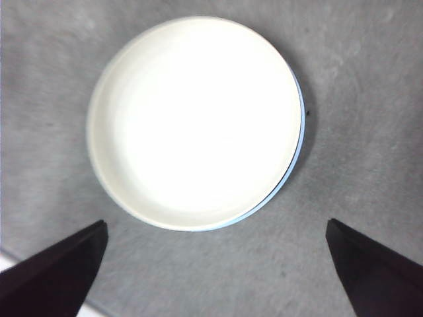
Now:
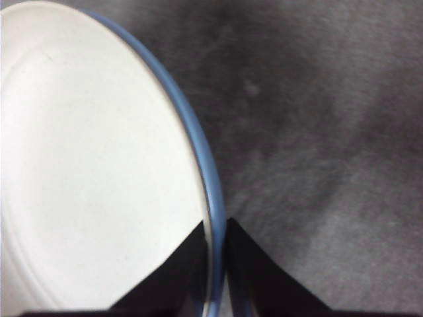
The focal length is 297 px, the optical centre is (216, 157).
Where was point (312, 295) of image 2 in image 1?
on the gripper
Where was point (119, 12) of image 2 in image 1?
out of view
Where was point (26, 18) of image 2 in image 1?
out of view
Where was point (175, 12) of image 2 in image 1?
out of view
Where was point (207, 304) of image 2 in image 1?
on the gripper
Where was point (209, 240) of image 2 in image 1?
on the gripper
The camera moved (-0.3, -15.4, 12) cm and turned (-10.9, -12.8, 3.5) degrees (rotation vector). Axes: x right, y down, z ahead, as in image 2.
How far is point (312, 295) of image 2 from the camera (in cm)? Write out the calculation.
In image 1: it moves with the camera, so can't triangulate
Depth by eye ≈ 7.1 cm
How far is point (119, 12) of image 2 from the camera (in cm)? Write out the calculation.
In image 1: out of view, so can't triangulate
Depth by eye ≈ 23.3 cm
